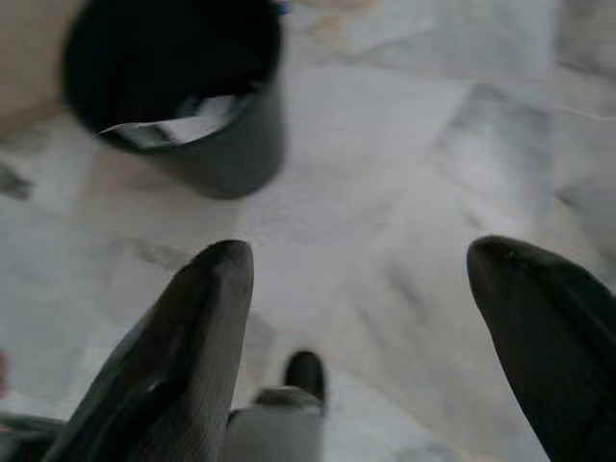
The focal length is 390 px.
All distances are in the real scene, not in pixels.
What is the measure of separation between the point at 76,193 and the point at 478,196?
0.81 meters

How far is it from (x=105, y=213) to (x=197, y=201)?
0.687ft

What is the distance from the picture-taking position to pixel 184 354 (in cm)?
5.7

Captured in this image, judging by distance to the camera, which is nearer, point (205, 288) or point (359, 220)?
point (205, 288)

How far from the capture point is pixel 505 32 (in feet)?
2.70

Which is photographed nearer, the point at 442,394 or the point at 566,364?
the point at 566,364

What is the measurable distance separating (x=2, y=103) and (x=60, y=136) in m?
0.12

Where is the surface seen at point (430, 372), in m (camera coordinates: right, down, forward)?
(0.194, 0.233, 0.628)

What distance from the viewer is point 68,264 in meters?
0.79

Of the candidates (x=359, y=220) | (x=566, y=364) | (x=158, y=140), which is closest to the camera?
(x=566, y=364)

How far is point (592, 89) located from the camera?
0.80 meters

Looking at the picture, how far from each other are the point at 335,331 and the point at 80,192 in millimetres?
612

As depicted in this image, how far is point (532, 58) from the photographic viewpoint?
0.81 m

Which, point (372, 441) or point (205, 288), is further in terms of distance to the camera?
point (372, 441)

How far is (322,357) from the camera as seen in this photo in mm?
648

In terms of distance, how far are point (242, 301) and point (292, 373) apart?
57.9cm

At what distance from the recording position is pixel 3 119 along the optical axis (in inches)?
31.22

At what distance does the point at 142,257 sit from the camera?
2.519ft

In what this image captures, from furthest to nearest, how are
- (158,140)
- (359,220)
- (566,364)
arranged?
1. (359,220)
2. (158,140)
3. (566,364)

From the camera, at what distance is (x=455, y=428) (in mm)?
605

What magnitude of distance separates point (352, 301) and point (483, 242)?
0.58 meters

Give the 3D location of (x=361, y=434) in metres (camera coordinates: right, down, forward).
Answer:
(0.081, 0.324, 0.613)

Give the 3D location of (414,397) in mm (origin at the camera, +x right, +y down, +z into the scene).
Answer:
(166, 269, 621)
